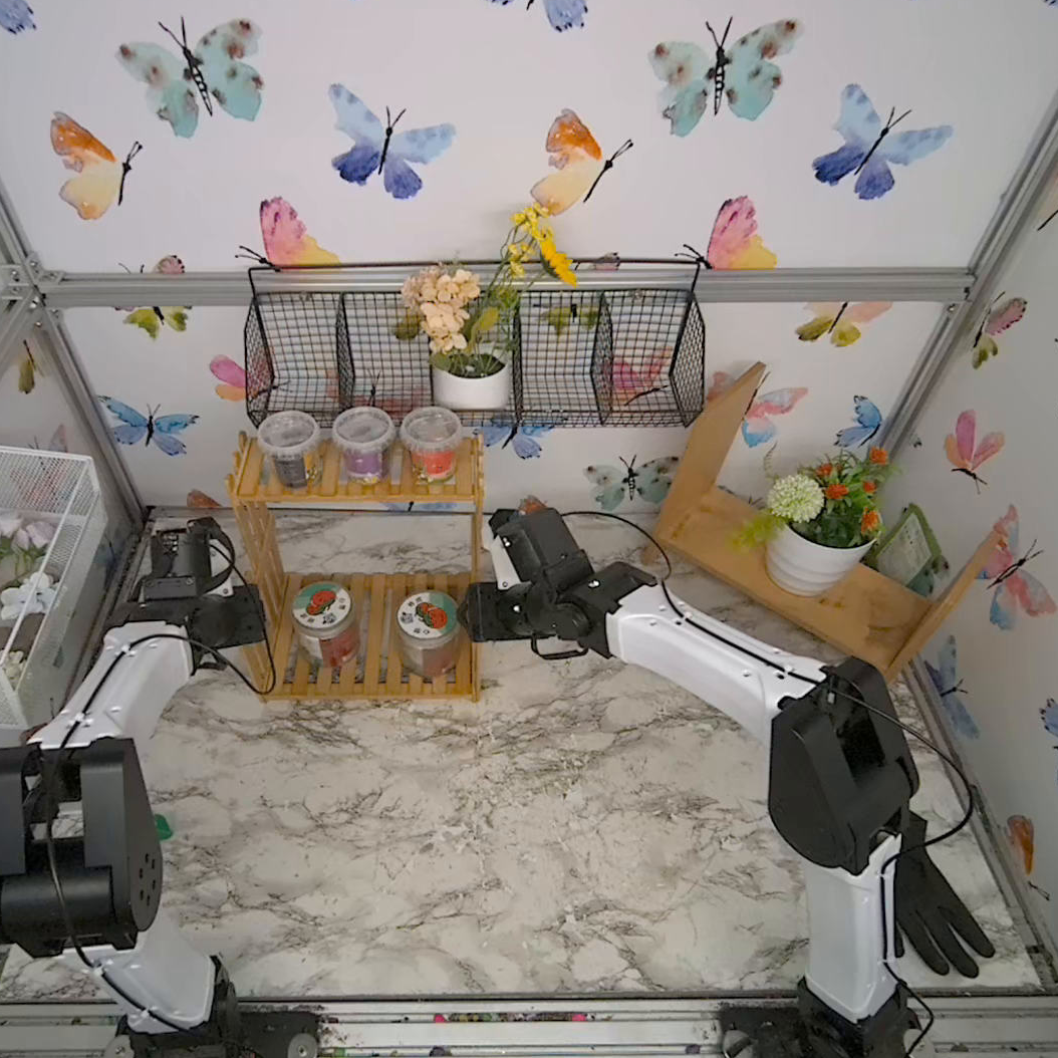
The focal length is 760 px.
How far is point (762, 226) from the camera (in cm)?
92.6
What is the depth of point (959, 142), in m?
0.85
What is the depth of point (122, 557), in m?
1.24
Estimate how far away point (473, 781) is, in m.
0.94
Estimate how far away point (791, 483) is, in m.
0.94
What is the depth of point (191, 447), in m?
1.18
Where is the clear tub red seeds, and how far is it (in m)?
(427, 432), 0.847 m
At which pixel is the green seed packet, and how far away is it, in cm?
(911, 554), 111.9 cm
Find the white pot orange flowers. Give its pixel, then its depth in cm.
(817, 529), 98.3 cm
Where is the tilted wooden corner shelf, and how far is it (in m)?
(877, 620), 1.005 m
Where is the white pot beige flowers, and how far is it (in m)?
(470, 326), 0.882 m
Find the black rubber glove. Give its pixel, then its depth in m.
(947, 932), 0.822 m
